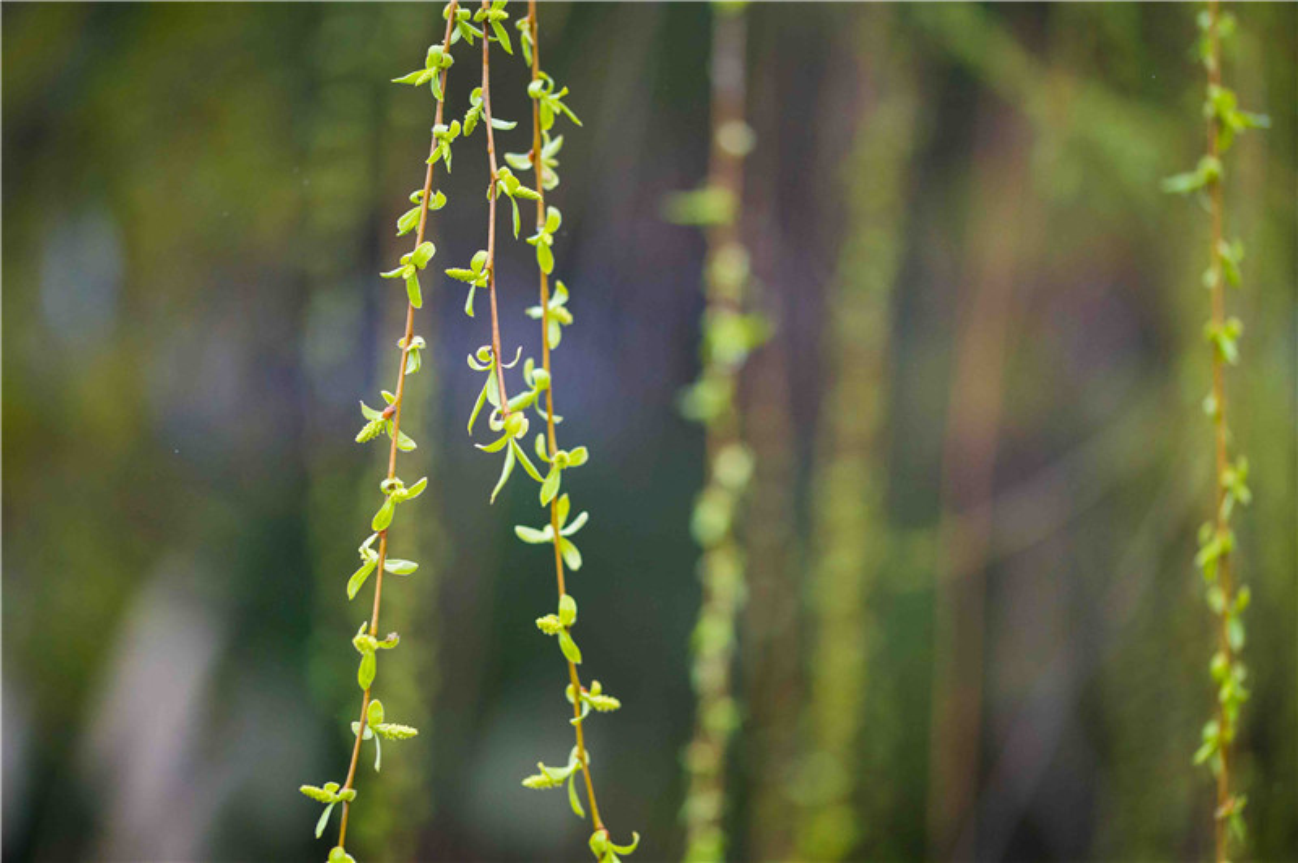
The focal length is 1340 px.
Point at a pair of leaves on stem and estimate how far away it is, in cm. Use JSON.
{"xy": [562, 532], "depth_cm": 46.0}
